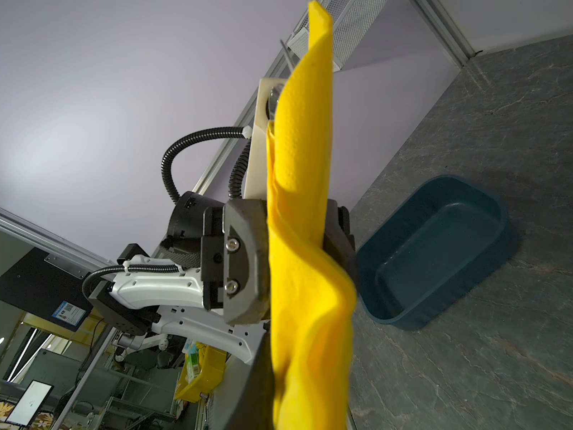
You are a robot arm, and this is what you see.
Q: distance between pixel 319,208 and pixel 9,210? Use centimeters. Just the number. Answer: 90.1
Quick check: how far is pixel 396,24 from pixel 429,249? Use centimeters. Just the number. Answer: 53.5
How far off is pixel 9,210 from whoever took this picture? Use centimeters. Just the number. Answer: 60.8
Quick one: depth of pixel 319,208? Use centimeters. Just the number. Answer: 8.3
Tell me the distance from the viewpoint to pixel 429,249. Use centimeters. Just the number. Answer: 44.3
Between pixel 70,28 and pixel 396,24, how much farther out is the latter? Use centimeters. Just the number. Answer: 10.7
